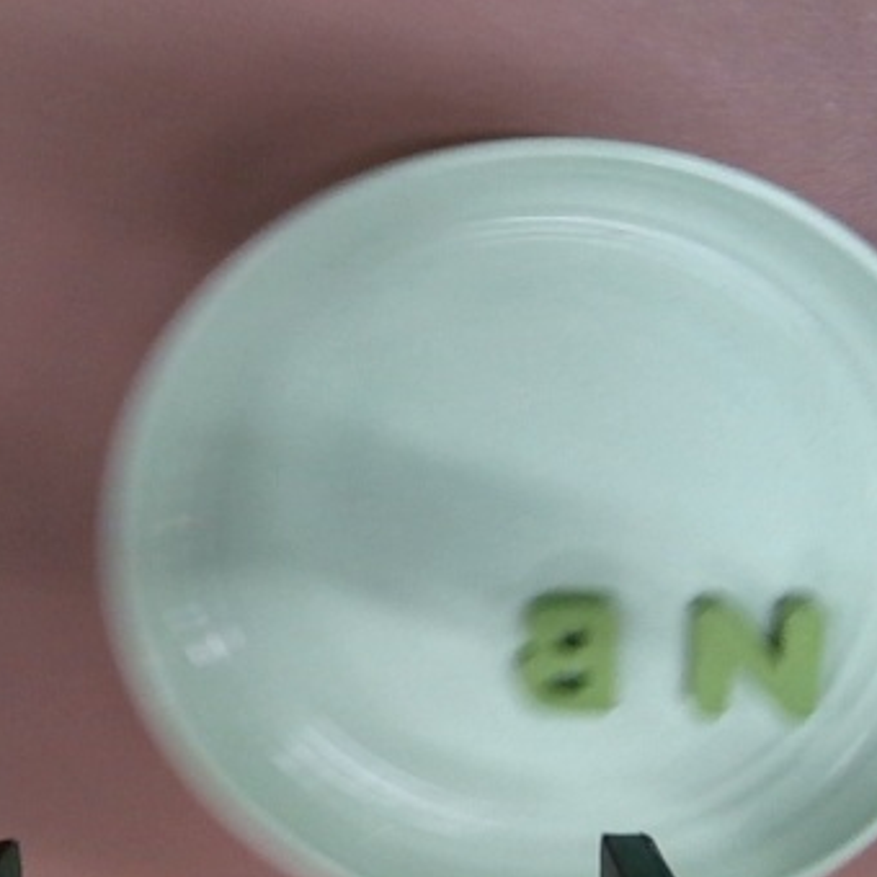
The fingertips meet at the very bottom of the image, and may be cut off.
Query: teleop check: sideways distance from claw to the plate at [535, 424]?
Result: Right 48 millimetres
Query: How much more must the gripper move forward for its fingers to be level with the plate at [535, 424]?
Result: 76 millimetres
